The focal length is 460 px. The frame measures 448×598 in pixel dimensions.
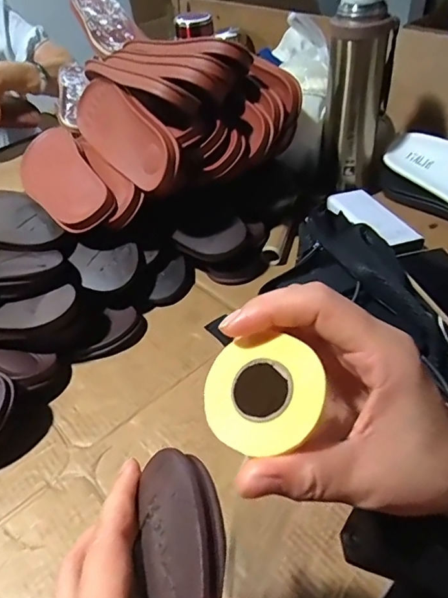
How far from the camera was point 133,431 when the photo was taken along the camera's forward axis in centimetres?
46.3

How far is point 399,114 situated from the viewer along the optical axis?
77.7cm

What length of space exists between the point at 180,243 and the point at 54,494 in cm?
31.0

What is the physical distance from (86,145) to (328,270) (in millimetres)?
383

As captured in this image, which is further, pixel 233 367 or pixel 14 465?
pixel 14 465

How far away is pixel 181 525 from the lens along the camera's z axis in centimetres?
18.9

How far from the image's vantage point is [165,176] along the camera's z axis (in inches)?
19.66

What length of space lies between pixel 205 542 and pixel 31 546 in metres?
0.288

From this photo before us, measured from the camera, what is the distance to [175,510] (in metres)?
0.194

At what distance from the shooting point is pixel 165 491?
0.205 meters

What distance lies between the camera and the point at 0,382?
0.444 metres

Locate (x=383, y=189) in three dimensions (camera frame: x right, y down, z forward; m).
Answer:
(0.250, -0.173, 0.708)

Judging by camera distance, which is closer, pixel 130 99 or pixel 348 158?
pixel 130 99

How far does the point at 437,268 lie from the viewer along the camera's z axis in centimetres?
61.3

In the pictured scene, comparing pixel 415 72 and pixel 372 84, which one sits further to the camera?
pixel 415 72

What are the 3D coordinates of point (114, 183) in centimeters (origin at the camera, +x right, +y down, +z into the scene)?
(-13.9, -14.8, 56.9)

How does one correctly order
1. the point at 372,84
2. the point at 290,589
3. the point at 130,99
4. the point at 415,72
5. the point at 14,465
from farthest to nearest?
the point at 415,72
the point at 372,84
the point at 130,99
the point at 14,465
the point at 290,589

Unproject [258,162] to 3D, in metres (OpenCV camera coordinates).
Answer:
(0.044, -0.175, 0.571)

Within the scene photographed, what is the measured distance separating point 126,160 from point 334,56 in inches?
12.80

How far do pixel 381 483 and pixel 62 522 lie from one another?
31.5 centimetres

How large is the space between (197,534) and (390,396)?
96mm

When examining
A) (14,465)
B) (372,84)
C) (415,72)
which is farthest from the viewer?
(415,72)

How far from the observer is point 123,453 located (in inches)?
17.57
